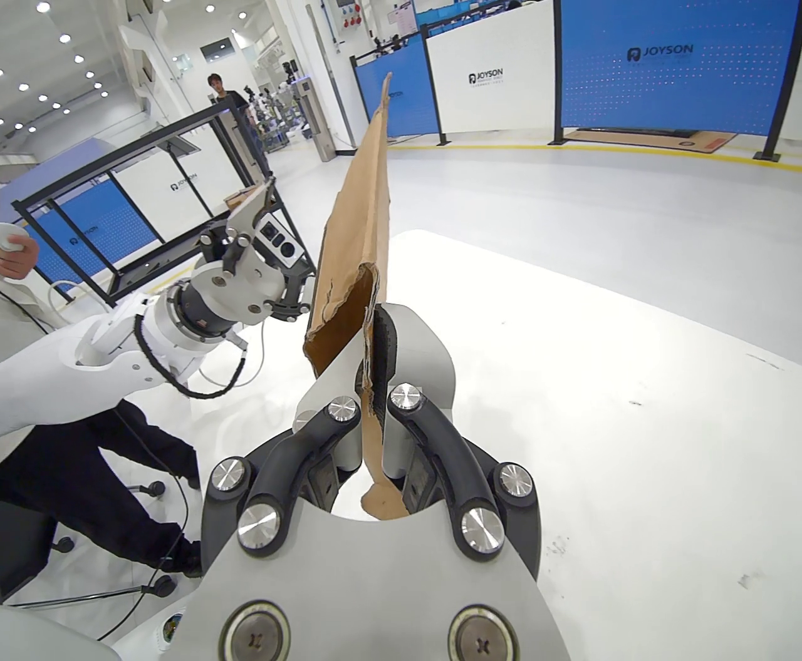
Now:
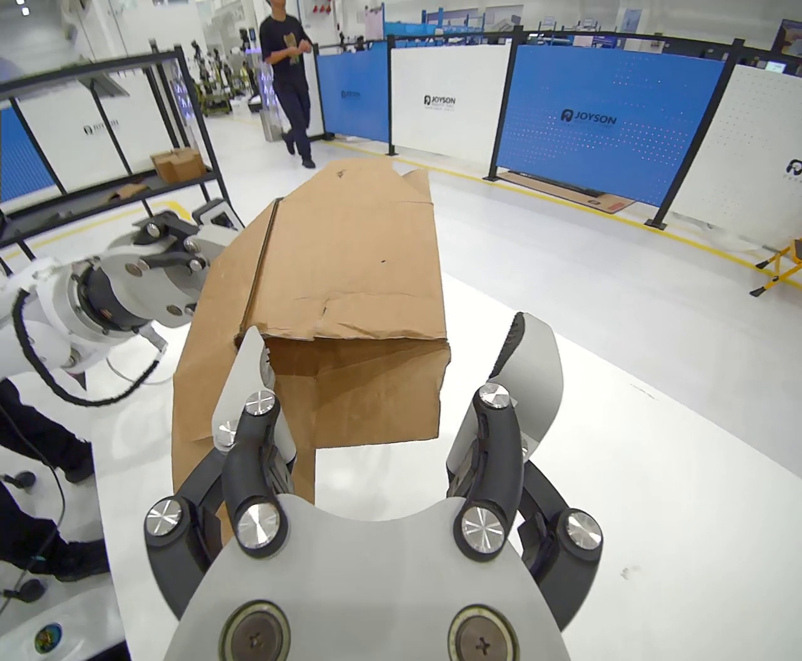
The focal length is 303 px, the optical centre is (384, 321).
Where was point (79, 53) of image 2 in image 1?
[156, 121]
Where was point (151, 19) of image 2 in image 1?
[207, 75]
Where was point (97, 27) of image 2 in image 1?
[165, 94]
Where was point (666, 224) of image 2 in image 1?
[780, 154]
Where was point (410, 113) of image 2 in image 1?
[457, 97]
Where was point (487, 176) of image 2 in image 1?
[553, 141]
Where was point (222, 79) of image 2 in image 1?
[276, 115]
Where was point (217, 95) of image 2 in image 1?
[274, 130]
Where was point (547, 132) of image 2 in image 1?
[613, 77]
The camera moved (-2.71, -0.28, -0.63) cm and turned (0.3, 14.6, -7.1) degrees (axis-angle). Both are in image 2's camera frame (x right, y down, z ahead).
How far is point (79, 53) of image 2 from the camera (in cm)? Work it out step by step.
In image 1: (156, 121)
Lens distortion: too large to triangulate
Estimated depth ≈ 349.4 cm
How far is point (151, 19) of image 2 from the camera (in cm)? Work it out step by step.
In image 1: (207, 75)
Lens distortion: too large to triangulate
Estimated depth ≈ 357.6 cm
